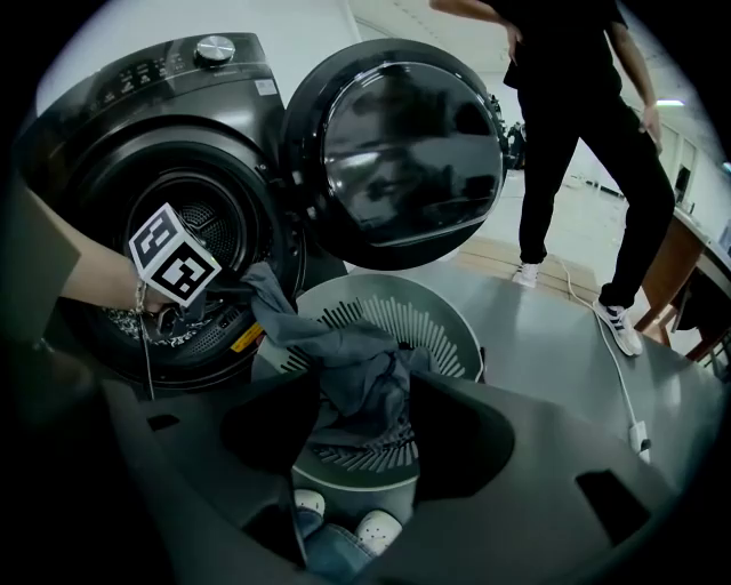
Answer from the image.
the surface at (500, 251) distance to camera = 86.7 centimetres
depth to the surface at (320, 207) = 27.4 centimetres
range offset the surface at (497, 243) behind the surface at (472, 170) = 69.3 centimetres
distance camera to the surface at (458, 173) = 25.3 centimetres
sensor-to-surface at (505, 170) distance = 24.7 centimetres
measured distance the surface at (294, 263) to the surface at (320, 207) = 14.8 centimetres
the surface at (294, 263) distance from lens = 36.6 centimetres
